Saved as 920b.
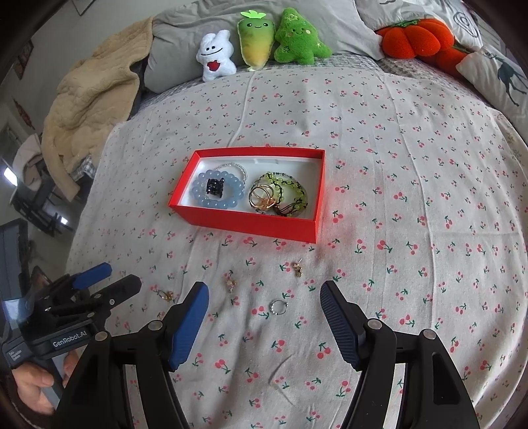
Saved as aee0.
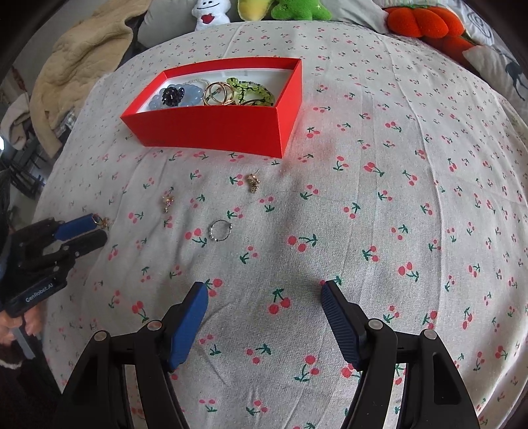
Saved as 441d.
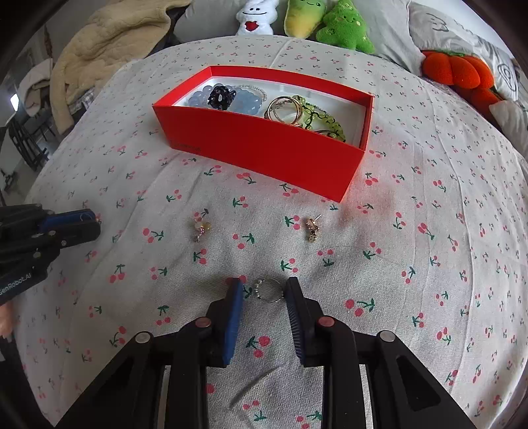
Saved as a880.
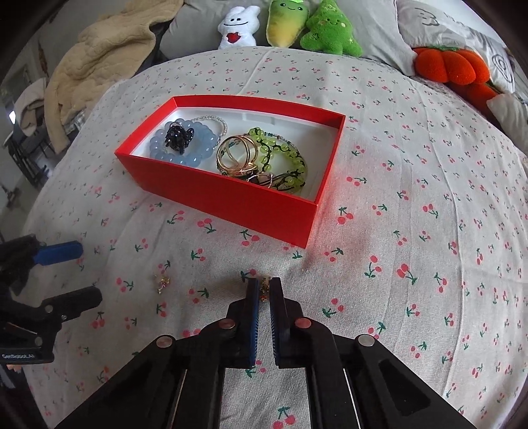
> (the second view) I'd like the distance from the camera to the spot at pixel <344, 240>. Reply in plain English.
The camera sees the spot at pixel <344, 240> at a depth of 0.126 meters.
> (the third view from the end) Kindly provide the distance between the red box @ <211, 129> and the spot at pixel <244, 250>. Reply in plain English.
The spot at pixel <244, 250> lies at a distance from the red box @ <211, 129> of about 0.105 meters.
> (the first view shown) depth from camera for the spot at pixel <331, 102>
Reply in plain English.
The spot at pixel <331, 102> is at a depth of 0.303 meters.
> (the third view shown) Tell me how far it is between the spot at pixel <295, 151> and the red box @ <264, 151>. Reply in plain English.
The straight-line distance between the spot at pixel <295, 151> and the red box @ <264, 151> is 0.024 meters.
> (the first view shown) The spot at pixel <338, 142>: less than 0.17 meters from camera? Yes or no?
no
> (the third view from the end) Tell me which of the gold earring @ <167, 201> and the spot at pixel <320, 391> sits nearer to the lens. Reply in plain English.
Between the gold earring @ <167, 201> and the spot at pixel <320, 391>, the one that comes first in depth is the spot at pixel <320, 391>.
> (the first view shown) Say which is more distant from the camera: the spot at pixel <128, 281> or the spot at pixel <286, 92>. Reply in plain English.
Checking the spot at pixel <128, 281> against the spot at pixel <286, 92>, the farther from the camera turns out to be the spot at pixel <286, 92>.
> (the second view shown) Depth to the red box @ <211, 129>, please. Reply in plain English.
By my estimate, the red box @ <211, 129> is 0.152 meters from the camera.
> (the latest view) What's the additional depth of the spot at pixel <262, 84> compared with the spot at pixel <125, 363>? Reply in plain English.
The range offset of the spot at pixel <262, 84> beyond the spot at pixel <125, 363> is 0.161 meters.
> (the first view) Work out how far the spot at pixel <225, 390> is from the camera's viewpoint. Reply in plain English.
Relative to the camera, the spot at pixel <225, 390> sits at a depth of 0.163 meters.
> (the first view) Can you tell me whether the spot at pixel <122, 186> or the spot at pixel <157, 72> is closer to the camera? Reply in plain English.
The nearer to the camera, of the spot at pixel <122, 186> and the spot at pixel <157, 72>, is the spot at pixel <122, 186>.
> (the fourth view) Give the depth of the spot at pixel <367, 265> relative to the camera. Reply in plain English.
The camera's distance to the spot at pixel <367, 265> comes out to 0.126 meters.
